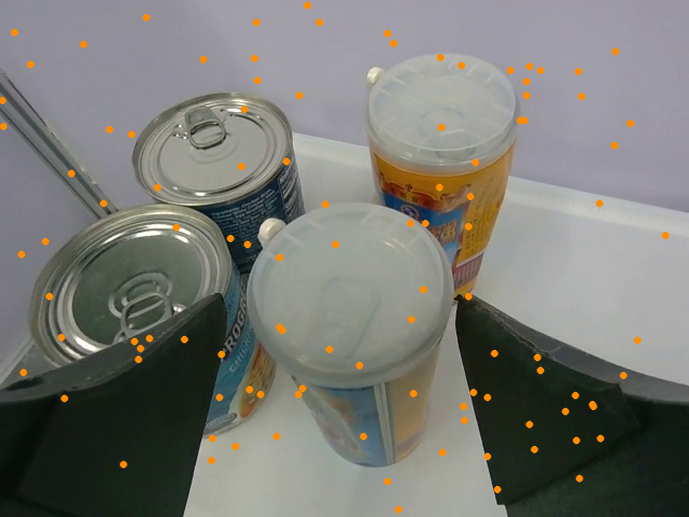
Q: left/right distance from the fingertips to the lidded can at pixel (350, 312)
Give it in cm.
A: right 0.4
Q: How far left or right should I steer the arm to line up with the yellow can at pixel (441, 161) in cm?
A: right 4.1
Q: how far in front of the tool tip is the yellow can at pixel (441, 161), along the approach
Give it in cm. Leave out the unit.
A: 5.4
